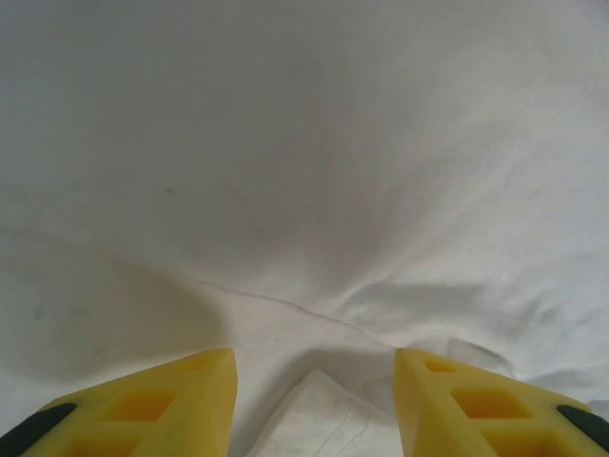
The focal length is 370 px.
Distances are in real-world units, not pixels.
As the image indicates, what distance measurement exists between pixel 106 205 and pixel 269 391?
7.6 cm

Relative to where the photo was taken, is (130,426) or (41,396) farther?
(41,396)

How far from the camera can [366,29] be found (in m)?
0.081

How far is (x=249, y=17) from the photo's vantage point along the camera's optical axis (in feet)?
0.241

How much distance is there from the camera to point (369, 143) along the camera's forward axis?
0.093m

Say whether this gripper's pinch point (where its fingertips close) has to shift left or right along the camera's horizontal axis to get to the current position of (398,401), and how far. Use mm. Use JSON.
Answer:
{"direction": "right", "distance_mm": 20}

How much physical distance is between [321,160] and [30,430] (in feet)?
0.244

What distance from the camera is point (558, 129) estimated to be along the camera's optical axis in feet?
0.356

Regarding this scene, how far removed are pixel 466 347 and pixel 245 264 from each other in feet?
0.311

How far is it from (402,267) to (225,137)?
64 millimetres

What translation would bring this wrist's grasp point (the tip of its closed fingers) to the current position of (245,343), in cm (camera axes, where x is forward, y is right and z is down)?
(1.5, -2.0, -0.2)

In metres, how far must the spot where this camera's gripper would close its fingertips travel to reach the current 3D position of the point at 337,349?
0.029

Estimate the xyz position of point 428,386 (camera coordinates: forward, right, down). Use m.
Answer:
(0.070, 0.023, 0.030)

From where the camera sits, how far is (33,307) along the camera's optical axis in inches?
3.36

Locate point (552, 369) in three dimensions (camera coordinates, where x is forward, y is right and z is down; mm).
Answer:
(168, 111, 64)

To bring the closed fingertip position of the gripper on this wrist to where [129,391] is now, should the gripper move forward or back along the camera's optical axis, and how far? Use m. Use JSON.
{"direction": "back", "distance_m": 0.023}

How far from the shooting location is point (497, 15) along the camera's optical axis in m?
0.088

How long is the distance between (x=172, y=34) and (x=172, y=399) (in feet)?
0.228

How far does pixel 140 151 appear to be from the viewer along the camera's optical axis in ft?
0.256

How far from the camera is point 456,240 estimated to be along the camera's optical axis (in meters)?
0.115

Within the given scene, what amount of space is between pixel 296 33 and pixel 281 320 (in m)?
0.074

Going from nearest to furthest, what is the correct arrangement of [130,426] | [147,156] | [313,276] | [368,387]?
1. [130,426]
2. [147,156]
3. [313,276]
4. [368,387]

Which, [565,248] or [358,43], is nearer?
[358,43]

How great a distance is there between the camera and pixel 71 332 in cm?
9.1

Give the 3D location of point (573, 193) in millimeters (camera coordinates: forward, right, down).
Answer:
(122, 87, -12)

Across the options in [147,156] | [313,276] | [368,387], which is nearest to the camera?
[147,156]

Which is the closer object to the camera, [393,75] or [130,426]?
[130,426]
